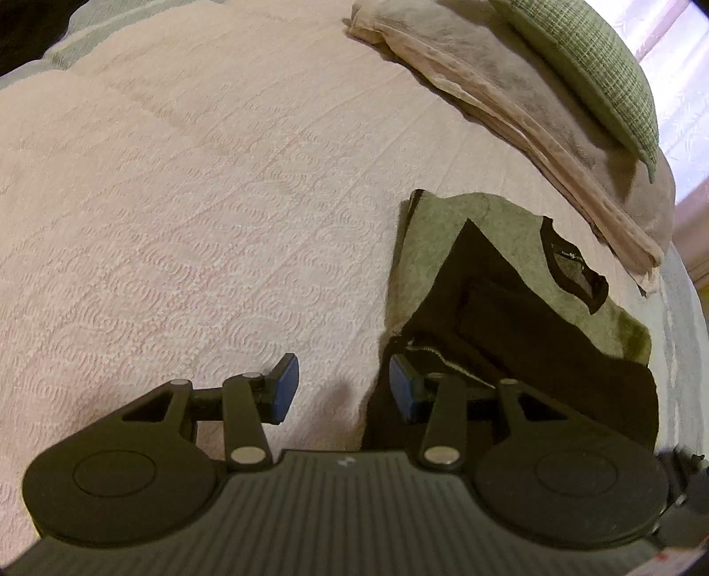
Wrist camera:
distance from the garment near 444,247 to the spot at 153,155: 0.259 m
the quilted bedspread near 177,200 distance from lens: 0.210 m
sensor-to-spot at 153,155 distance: 0.218 m
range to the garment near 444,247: 0.275 m
